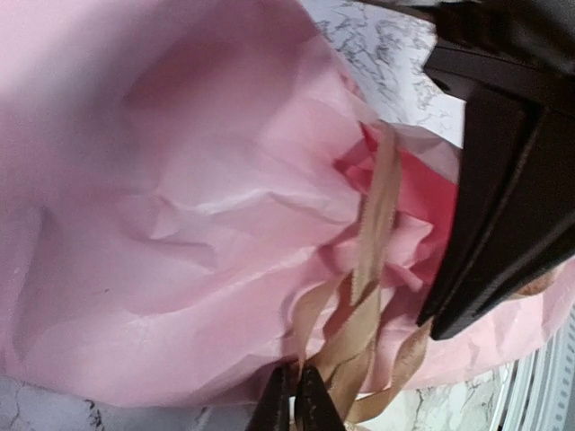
Which has the lower depth value, the surface at 170,269 or the surface at 326,168? -> The surface at 170,269, it seems.
Which has the lower depth value, the surface at 535,355 or the surface at 307,171? -> The surface at 307,171, it seems.
Would the surface at 265,191 be more than 50 mm from the camera in this shot? -> yep
Please estimate how far the surface at 326,168 lies from the surface at 213,400. Roughly is fine. -> About 87 mm apart.
What distance separates the surface at 213,400 from the camera? Roughly is fine. -> I'd say 85 mm.
the depth at the surface at 316,181? Roughly is fine. -> Roughly 90 mm.
